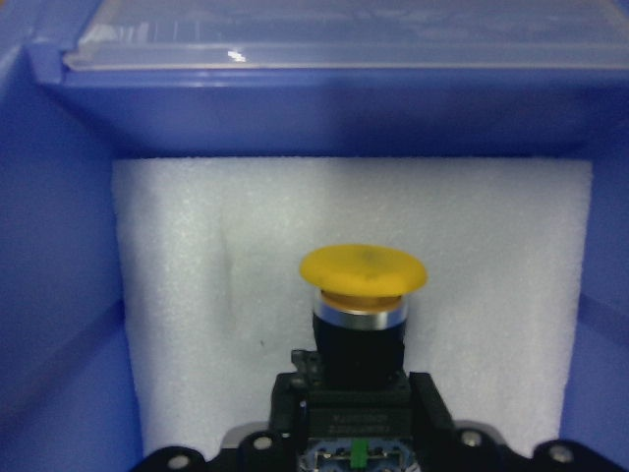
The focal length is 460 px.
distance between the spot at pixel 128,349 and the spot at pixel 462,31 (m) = 0.154
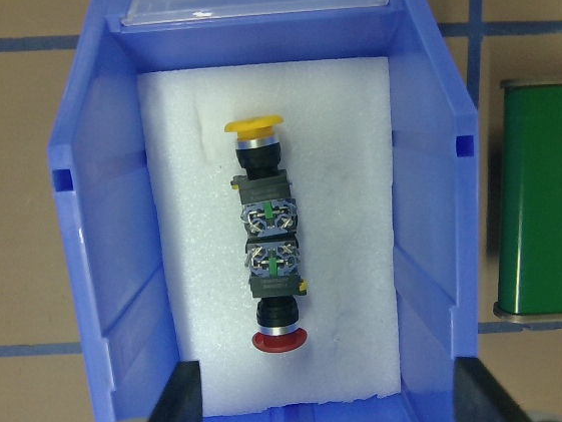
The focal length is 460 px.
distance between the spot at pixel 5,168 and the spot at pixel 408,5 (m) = 0.304
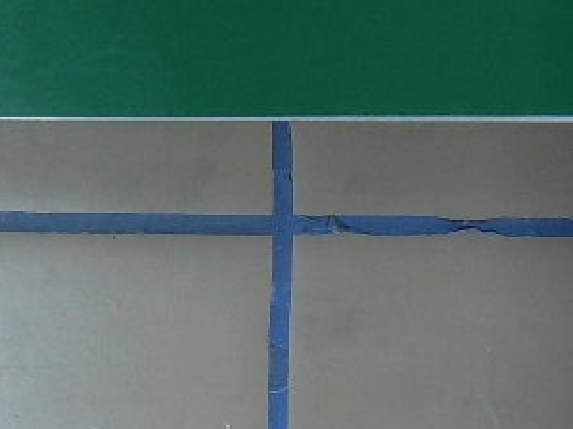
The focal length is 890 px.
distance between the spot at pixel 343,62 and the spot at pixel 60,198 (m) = 0.163
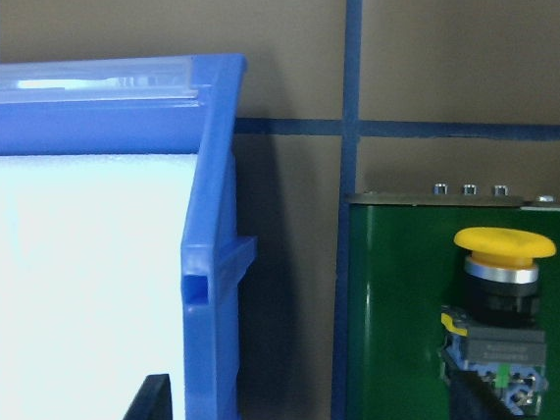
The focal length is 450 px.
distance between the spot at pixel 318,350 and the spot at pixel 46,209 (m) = 0.189
